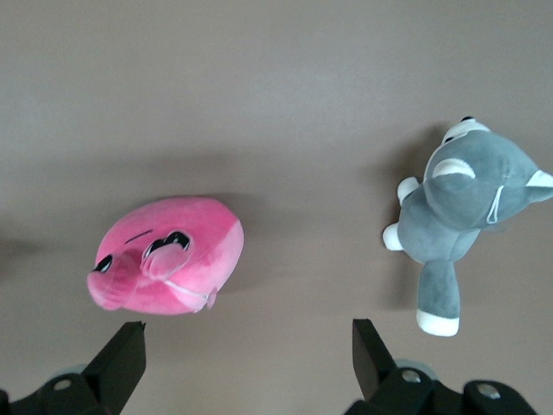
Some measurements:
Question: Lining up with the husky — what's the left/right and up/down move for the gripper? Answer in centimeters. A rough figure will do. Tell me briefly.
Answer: Move 23 centimeters to the right and 1 centimeter up to align with the husky.

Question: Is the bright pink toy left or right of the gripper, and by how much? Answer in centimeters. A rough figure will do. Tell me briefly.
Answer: 9 centimeters to the left to line up with the bright pink toy.

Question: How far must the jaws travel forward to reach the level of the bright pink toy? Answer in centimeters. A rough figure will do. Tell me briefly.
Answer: That'd be 17 centimeters.

